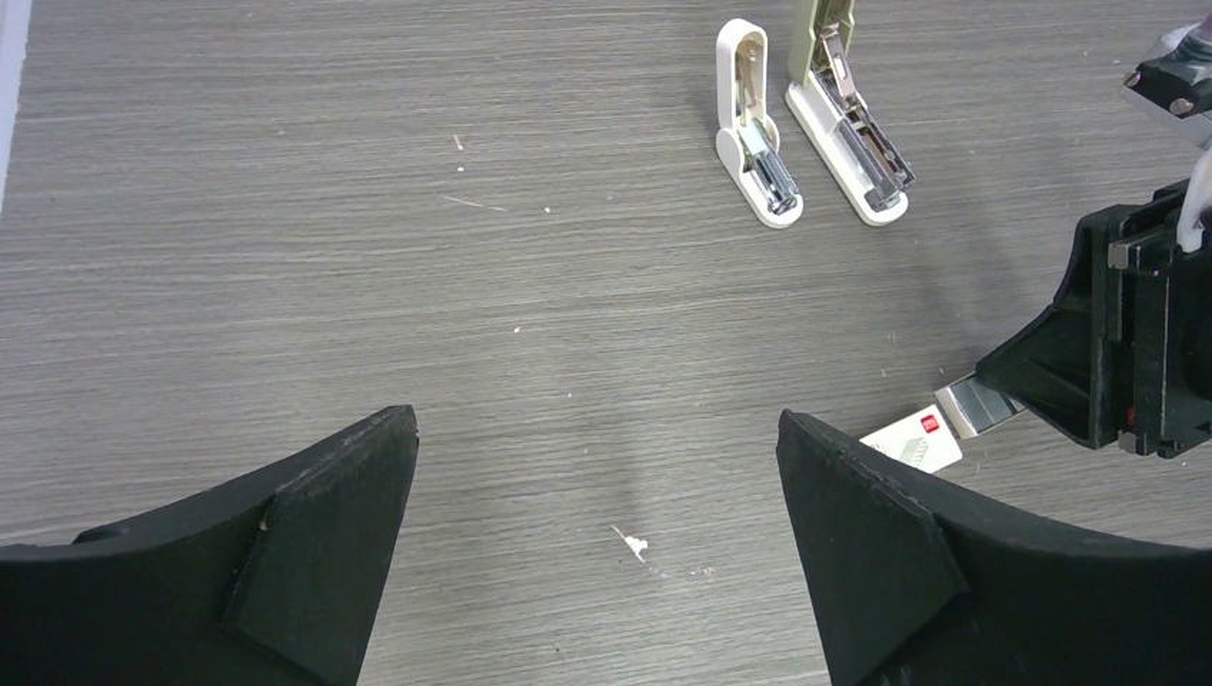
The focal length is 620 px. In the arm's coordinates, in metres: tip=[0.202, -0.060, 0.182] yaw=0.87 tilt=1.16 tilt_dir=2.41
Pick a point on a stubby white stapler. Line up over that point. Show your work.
Stubby white stapler: pixel (746, 139)
Where the gripper would land: (572, 476)
Error right in the picture ≈ 0.094 m
Error up in the picture ≈ 0.183 m
Picture right, in the arm's axes = (cos(yaw), sin(yaw)) = (cos(0.87), sin(0.87)) = (0.645, 0.764)
Picture up, in the arm's axes = (-sin(yaw), cos(yaw)) = (-0.764, 0.645)
Move = error right × picture right + error up × picture up = 0.094 × (0.645, 0.764) + 0.183 × (-0.764, 0.645) = (-0.079, 0.190) m
Target = tip + move = (0.202, -0.060) + (-0.079, 0.190) = (0.123, 0.130) m
Distance to move = √((-0.079)² + 0.190²) = 0.206 m
Lined up already (within 0.02 m)? 0.206 ≥ 0.02, so no
